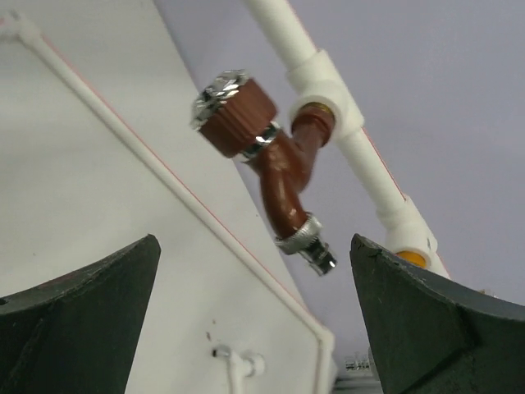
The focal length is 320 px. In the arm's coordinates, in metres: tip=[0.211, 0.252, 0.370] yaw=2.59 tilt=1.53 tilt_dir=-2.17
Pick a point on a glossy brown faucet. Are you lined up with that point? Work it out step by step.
Glossy brown faucet: at (283, 176)
Where the gripper would land if lowered straight down: left of the image
Gap right in the image ≈ -0.001 m
Gap up in the image ≈ 0.030 m
Image right, in the arm's axes = (cos(yaw), sin(yaw)) = (cos(2.59), sin(2.59)) = (-0.852, 0.524)
Image up, in the arm's axes = (-sin(yaw), cos(yaw)) = (-0.524, -0.852)
Move = gap right × image right + gap up × image up = -0.001 × (-0.852, 0.524) + 0.030 × (-0.524, -0.852) = (-0.015, -0.026) m
Goal = tip + move = (0.211, 0.252) + (-0.015, -0.026) = (0.196, 0.226) m
Distance to move = √((-0.015)² + (-0.026)²) = 0.030 m
Lined up (within 0.02 m)? 0.030 ≥ 0.02, so no
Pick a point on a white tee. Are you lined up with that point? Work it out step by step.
White tee: at (324, 82)
Where the gripper would land if lowered straight down: left of the image
Gap right in the image ≈ 0.027 m
Gap up in the image ≈ 0.124 m
Image right, in the arm's axes = (cos(yaw), sin(yaw)) = (cos(2.59), sin(2.59)) = (-0.852, 0.524)
Image up, in the arm's axes = (-sin(yaw), cos(yaw)) = (-0.524, -0.852)
Move = gap right × image right + gap up × image up = 0.027 × (-0.852, 0.524) + 0.124 × (-0.524, -0.852) = (-0.088, -0.091) m
Goal = tip + move = (0.211, 0.252) + (-0.088, -0.091) = (0.123, 0.161) m
Distance to move = √((-0.088)² + (-0.091)²) = 0.127 m
Lined up (within 0.02 m)? 0.127 ≥ 0.02, so no
